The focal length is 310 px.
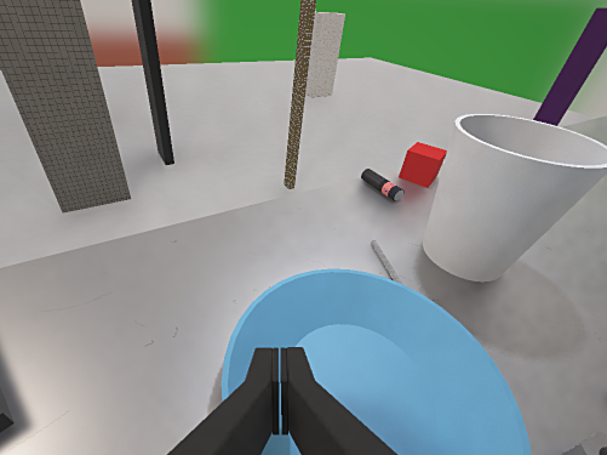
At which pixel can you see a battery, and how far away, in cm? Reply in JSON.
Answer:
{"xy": [382, 185], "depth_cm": 33.5}

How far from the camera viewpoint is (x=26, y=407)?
13.8cm

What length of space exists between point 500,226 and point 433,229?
4.9 cm

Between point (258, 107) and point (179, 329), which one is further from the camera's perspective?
point (258, 107)

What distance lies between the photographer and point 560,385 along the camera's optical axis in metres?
0.191

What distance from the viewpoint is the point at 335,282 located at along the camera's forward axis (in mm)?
206

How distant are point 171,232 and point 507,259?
0.255 m

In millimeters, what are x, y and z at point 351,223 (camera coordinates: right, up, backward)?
(44, 3, -291)

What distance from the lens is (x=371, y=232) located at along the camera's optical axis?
284 mm

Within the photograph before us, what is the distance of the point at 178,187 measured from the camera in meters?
1.556

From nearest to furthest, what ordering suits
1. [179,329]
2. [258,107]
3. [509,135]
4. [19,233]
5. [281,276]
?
[179,329], [281,276], [509,135], [19,233], [258,107]

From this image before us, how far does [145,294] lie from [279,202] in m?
0.152

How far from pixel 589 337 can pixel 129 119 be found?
105.20 inches

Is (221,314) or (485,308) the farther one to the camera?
(485,308)

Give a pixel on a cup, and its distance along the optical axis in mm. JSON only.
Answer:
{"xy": [507, 191], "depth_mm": 196}

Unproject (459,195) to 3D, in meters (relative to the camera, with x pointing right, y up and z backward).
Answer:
(0.105, 0.022, -0.219)

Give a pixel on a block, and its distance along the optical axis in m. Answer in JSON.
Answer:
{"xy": [422, 164], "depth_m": 0.354}

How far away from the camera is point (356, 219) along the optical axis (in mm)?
298

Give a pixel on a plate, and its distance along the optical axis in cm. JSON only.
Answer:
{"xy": [389, 388], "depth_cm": 17.0}

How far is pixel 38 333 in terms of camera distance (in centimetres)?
16.6

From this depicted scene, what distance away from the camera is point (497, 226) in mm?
213
